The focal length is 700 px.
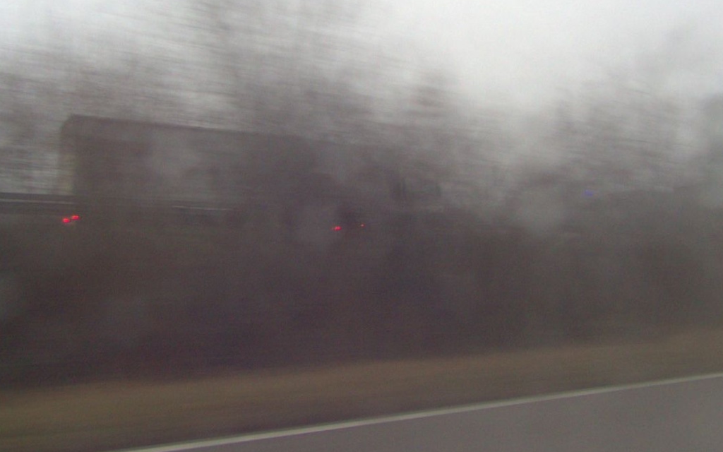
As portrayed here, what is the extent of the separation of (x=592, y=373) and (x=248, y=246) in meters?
5.52

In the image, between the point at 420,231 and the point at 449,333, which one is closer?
the point at 449,333

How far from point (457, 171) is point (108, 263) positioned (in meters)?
7.94

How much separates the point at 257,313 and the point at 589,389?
4.88 m

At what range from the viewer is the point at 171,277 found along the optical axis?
32.2ft

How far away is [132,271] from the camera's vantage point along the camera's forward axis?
31.1 feet

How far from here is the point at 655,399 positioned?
711cm

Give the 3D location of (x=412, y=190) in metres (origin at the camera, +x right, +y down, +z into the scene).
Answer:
(1.13, -0.77, 15.71)

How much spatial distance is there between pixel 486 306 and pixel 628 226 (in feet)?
13.9

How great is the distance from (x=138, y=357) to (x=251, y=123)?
12.8 ft

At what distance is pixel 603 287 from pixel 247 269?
7809 millimetres

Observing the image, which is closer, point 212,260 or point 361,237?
point 212,260

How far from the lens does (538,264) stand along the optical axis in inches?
585

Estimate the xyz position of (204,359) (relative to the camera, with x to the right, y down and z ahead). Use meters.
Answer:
(-2.56, 2.09, 11.16)

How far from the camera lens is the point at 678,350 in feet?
33.6

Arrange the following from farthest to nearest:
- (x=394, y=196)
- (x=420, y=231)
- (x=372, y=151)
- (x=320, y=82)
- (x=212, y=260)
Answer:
1. (x=420, y=231)
2. (x=394, y=196)
3. (x=320, y=82)
4. (x=372, y=151)
5. (x=212, y=260)

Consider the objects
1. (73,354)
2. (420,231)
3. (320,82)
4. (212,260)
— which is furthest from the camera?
(420,231)

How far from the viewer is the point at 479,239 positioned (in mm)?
14004

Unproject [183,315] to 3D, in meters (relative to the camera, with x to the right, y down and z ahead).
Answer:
(-2.53, 1.22, 9.74)

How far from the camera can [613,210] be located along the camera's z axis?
51.4ft

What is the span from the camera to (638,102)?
1646 cm

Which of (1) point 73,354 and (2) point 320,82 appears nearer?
(1) point 73,354

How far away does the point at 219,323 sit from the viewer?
33.4ft
